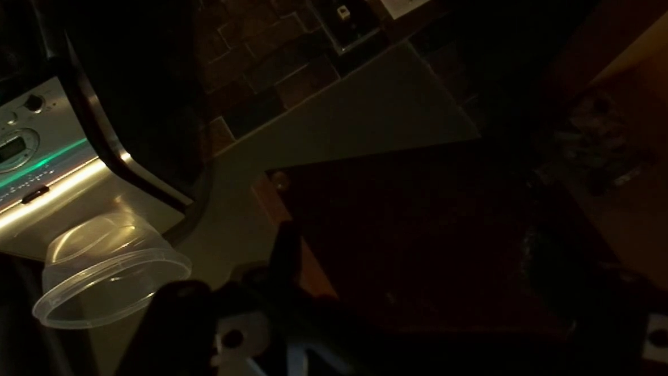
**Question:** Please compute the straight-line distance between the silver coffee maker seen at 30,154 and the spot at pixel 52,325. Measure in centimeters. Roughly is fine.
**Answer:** about 19cm

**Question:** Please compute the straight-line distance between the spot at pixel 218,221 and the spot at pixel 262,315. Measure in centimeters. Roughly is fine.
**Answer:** about 58cm

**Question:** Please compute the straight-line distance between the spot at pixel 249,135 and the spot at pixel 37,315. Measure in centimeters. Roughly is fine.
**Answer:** about 37cm

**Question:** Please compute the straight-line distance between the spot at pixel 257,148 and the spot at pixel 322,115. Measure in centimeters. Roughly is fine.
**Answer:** about 12cm

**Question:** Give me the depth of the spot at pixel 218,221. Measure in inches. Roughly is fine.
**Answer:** about 26in

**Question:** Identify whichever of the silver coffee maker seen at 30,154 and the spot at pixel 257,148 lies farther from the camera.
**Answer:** the spot at pixel 257,148

